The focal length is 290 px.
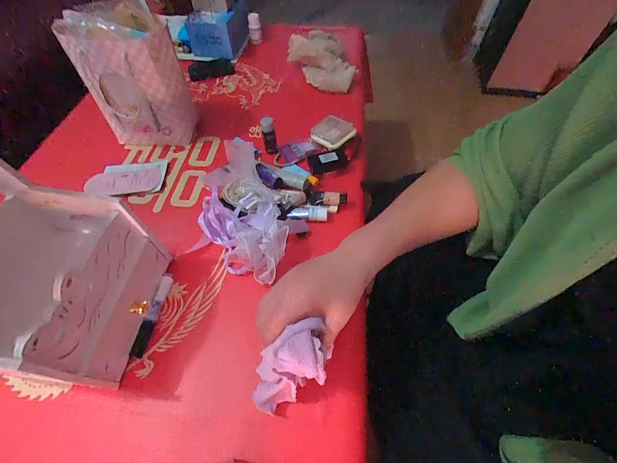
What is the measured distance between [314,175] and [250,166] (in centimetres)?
11.3

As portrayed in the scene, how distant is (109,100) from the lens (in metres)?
0.49

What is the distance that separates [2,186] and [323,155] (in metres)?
0.42

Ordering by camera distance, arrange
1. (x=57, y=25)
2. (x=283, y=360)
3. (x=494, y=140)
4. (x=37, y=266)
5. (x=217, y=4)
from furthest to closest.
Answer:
(x=217, y=4) → (x=57, y=25) → (x=37, y=266) → (x=494, y=140) → (x=283, y=360)

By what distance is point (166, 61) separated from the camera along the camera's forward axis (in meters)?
0.48

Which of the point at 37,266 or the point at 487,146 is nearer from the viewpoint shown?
the point at 487,146

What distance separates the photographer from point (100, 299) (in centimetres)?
31.7

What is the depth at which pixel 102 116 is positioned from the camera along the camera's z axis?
53.3 centimetres

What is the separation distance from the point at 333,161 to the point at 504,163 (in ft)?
0.88

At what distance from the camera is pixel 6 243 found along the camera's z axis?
1.158 ft

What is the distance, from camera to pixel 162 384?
35.2cm

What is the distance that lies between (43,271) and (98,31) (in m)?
0.34

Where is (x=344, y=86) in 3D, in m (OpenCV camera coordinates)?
(0.087, -0.348, 0.696)

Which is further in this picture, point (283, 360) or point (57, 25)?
point (57, 25)

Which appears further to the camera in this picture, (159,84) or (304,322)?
(159,84)

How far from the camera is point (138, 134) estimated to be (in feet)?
1.80

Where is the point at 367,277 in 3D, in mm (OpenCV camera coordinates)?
(66, 52, 326)

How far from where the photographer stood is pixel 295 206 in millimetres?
471

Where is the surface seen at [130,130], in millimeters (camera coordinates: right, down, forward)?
(-332, -188, 540)

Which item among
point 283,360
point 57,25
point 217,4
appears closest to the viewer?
point 283,360

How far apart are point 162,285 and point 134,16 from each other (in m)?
0.41

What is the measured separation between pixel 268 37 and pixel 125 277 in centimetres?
72.5

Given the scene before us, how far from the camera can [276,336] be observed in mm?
278
